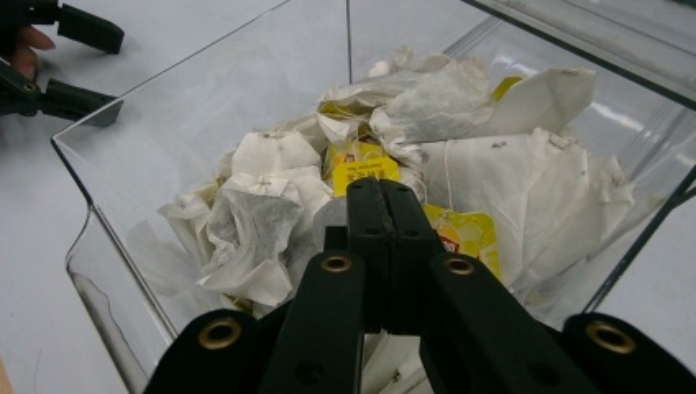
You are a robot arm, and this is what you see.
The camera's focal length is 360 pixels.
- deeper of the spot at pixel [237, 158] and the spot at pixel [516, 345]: spot at pixel [237, 158]
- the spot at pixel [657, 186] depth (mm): 208
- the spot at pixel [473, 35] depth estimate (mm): 286
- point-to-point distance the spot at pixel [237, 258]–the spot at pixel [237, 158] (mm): 50
